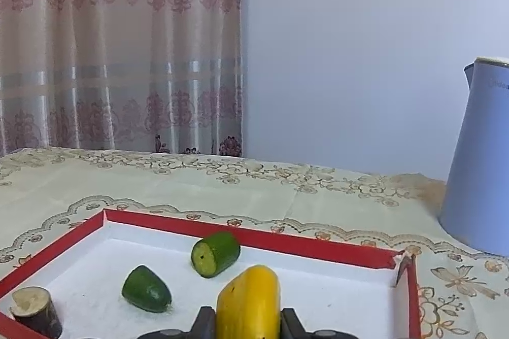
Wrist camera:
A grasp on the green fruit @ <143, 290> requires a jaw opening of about four centimetres.
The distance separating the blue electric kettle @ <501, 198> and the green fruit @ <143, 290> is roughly forty centimetres.
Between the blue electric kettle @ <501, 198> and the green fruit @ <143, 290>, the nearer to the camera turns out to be the green fruit.
